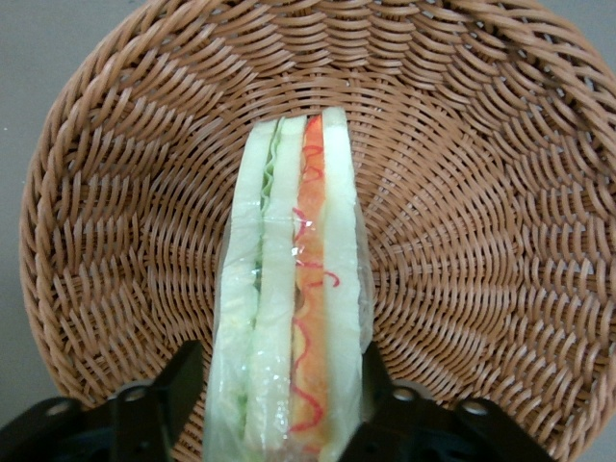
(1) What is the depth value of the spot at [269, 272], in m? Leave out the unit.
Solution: 0.132
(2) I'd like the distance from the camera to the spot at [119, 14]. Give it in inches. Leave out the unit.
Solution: 7.8
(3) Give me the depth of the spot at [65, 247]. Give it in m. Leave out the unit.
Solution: 0.184
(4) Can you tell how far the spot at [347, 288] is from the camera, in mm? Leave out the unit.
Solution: 130
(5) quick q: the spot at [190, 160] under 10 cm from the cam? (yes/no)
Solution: No.
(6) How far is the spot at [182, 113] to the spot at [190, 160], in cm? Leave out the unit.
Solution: 2.5
